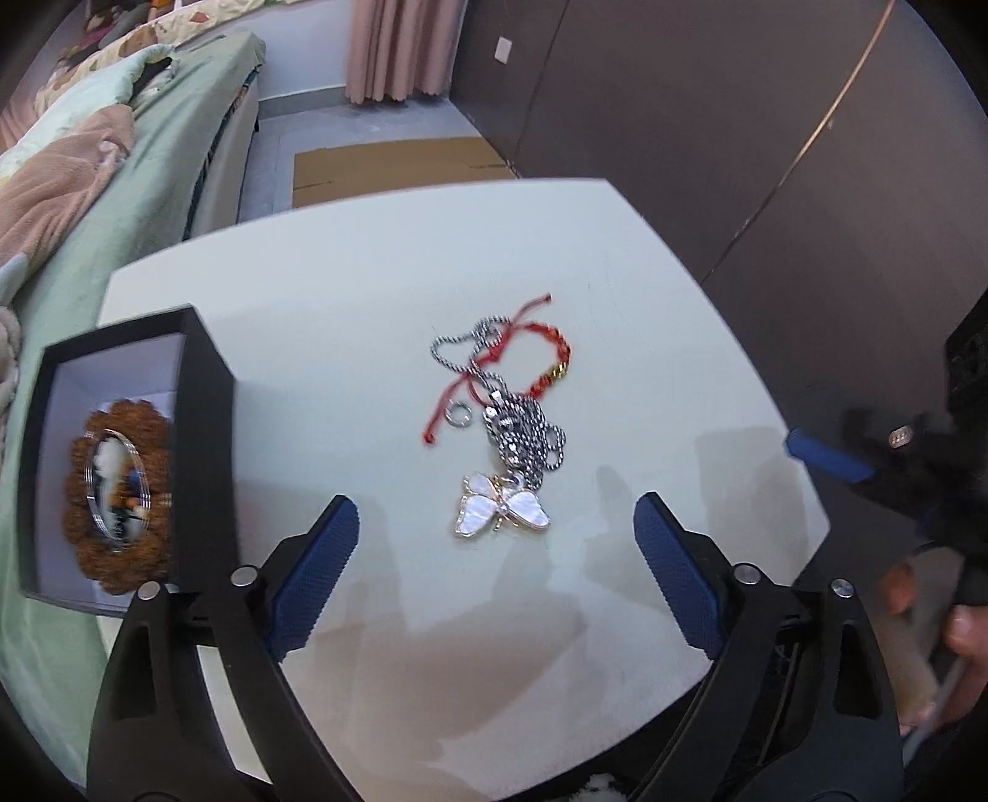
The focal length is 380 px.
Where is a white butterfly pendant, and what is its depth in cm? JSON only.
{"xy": [488, 500], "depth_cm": 16.3}
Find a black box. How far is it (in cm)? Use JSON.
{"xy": [186, 382], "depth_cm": 10.2}
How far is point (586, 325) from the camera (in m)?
0.23
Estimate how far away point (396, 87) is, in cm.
110.8
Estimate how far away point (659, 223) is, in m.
0.67
